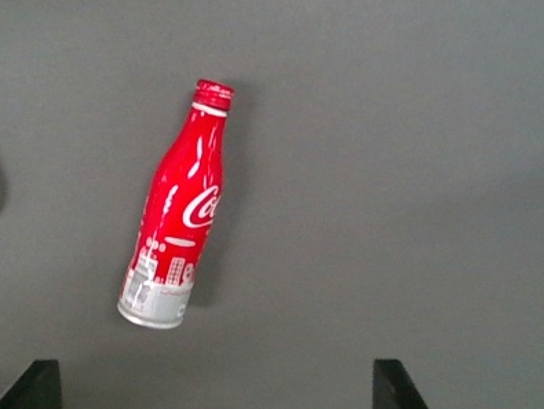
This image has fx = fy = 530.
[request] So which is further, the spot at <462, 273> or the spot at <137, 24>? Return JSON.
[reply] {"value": "spot at <462, 273>"}
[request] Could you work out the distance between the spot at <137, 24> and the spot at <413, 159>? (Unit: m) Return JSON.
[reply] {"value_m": 0.243}
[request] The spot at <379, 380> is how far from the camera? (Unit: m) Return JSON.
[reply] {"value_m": 0.132}
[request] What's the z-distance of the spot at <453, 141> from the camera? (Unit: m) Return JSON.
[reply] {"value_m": 0.436}
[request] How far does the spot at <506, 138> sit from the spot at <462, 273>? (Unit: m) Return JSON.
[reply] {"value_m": 0.118}
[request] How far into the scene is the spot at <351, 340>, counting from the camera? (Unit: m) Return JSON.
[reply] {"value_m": 0.463}
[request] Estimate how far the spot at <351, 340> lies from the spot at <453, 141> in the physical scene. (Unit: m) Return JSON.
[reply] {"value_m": 0.188}
